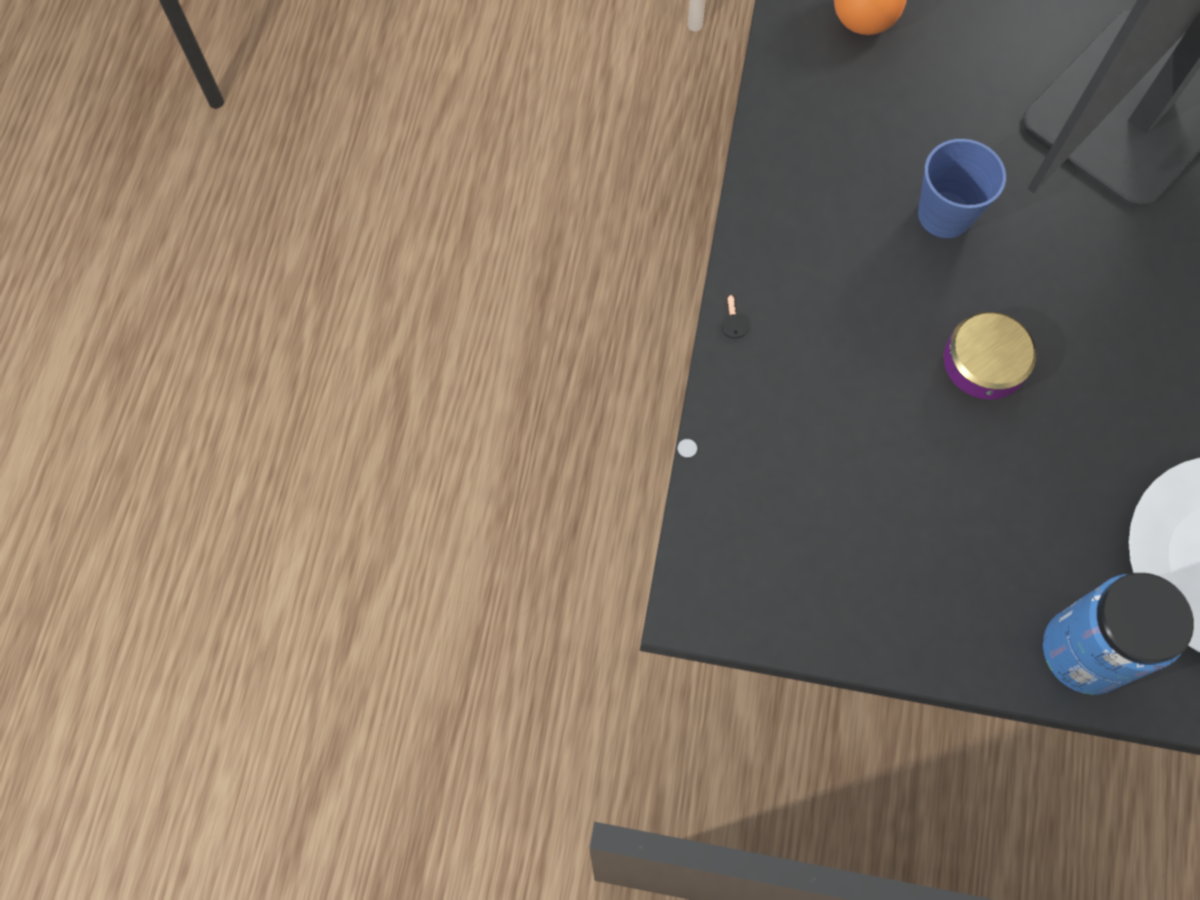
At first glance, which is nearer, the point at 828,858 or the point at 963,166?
the point at 963,166

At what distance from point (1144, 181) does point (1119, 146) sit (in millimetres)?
49

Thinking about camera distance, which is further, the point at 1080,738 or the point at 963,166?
the point at 1080,738

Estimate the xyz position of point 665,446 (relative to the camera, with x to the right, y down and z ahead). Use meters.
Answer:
(0.105, -0.006, 1.977)

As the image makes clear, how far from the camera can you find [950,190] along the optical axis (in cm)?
132.3

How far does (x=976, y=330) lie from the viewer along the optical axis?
4.047 ft

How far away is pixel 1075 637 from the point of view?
1072 mm

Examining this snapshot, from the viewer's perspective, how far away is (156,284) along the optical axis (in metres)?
2.08

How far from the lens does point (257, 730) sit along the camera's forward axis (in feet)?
5.97

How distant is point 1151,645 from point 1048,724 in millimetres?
167

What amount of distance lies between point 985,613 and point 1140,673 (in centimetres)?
16.1

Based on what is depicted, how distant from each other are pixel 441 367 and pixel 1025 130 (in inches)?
39.82

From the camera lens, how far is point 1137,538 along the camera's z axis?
117.3 centimetres

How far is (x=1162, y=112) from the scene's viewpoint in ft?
4.33

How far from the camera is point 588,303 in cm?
206.8

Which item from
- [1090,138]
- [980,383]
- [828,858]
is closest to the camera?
[980,383]

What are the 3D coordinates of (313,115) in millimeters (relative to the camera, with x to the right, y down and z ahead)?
(-510, -596, 2201)
